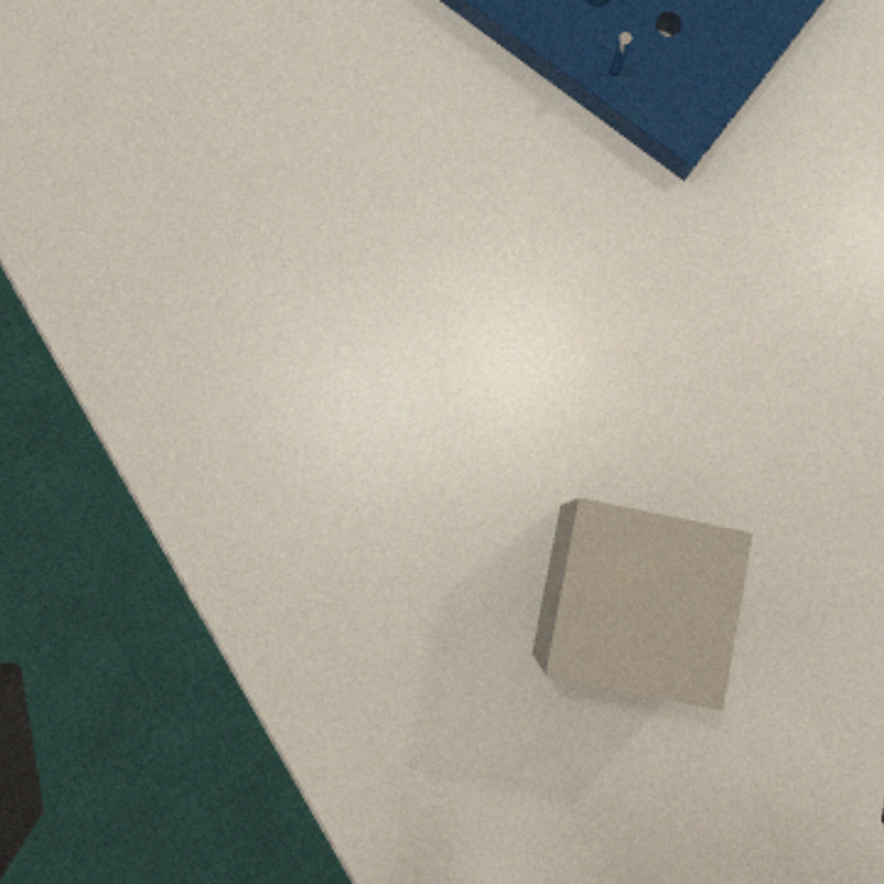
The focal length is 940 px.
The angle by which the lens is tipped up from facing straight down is 6 deg.
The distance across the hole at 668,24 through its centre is 1 cm.
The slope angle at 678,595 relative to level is 0 deg.
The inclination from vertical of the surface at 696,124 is 90 deg.
